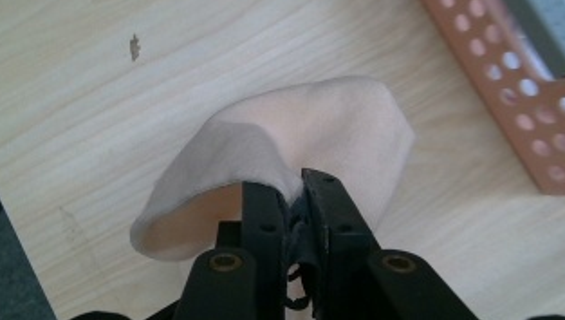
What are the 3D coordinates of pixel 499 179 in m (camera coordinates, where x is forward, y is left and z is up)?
(0.227, -0.120, -0.011)

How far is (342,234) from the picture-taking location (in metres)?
0.079

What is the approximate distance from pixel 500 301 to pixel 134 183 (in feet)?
0.702

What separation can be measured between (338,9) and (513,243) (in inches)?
6.48

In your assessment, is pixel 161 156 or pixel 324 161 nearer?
pixel 324 161

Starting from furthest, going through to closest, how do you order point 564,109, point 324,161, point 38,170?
point 38,170, point 564,109, point 324,161

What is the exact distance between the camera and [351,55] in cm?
23.4

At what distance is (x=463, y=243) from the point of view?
0.725 ft

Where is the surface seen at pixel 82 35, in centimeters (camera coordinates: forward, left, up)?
(23.0, 12.0, 7.5)

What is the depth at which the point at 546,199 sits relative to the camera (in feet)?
0.741

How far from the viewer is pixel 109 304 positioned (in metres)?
0.209

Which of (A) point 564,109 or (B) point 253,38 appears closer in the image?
(A) point 564,109

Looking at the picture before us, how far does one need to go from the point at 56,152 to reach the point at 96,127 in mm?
28

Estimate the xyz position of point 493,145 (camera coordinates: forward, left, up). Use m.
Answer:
(0.229, -0.118, 0.008)

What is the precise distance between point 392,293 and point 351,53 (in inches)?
7.48

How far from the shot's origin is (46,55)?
228 mm

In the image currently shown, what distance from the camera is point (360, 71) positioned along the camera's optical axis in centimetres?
23.3

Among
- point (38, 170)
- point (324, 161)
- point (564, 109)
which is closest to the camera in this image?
point (324, 161)

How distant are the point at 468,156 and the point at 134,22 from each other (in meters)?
0.209

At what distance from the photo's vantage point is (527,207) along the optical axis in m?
0.225

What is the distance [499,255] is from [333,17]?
0.164 metres

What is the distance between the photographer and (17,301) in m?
0.791
